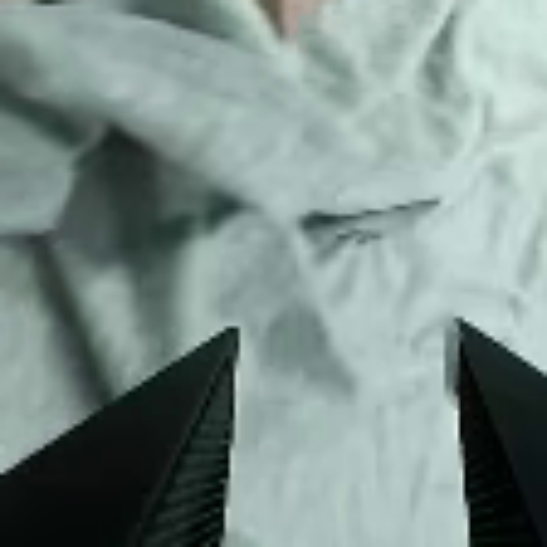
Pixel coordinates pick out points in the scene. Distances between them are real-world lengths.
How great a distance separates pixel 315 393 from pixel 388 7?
149 millimetres

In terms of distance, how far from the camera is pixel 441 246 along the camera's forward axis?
0.471 meters

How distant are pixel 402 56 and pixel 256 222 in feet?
0.351

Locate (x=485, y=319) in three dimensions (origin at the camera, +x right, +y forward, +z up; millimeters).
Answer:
(91, 500, -20)

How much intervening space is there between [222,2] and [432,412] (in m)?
0.202

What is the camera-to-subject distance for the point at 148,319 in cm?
35.7

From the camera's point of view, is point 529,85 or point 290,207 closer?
point 290,207

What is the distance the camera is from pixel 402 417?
46.7cm

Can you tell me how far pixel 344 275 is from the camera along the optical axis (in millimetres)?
419

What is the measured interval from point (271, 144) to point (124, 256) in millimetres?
59

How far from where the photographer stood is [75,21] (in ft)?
1.041

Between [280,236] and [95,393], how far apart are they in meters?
0.082

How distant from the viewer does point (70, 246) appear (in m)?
0.337

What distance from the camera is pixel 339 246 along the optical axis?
0.418 metres

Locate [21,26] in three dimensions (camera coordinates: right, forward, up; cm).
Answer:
(-6.4, 30.1, 6.3)

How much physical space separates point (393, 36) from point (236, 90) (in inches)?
4.19

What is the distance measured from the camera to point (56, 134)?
0.318 metres

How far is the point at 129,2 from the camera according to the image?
1.130ft

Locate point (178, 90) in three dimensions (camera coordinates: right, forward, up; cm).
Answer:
(-2.8, 33.9, 5.3)
